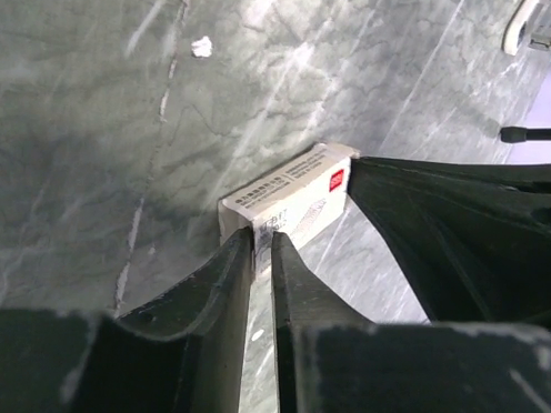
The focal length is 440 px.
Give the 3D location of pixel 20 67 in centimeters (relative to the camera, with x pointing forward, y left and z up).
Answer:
(8.3, 5.0, 2.7)

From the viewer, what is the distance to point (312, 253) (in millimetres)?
222

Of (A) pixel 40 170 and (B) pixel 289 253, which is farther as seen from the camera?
(B) pixel 289 253

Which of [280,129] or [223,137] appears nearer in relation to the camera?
[223,137]

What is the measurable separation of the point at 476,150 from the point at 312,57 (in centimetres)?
31.2

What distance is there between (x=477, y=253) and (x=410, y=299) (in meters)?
0.321

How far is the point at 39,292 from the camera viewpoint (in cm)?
10.8

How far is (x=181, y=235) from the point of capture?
0.459 feet

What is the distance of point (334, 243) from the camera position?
0.238 m

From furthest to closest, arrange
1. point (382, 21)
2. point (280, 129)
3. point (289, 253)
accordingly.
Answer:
point (382, 21), point (280, 129), point (289, 253)

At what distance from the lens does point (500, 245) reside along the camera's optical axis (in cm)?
14.0

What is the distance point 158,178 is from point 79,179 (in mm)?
23

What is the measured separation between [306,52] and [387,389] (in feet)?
0.445

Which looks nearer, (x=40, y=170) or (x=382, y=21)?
(x=40, y=170)

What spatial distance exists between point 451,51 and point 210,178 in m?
0.193

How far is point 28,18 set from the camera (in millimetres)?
80

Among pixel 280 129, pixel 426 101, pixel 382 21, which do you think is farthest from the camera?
pixel 426 101

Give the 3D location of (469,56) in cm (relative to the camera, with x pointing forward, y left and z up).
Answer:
(28.6, -13.1, 10.1)

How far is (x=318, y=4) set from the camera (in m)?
0.143

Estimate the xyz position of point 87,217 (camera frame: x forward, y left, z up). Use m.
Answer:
(0.110, 0.047, -0.003)

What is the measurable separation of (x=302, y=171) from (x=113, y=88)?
0.077 m

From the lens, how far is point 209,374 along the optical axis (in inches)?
2.99

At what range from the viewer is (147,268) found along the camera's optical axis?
5.29 inches
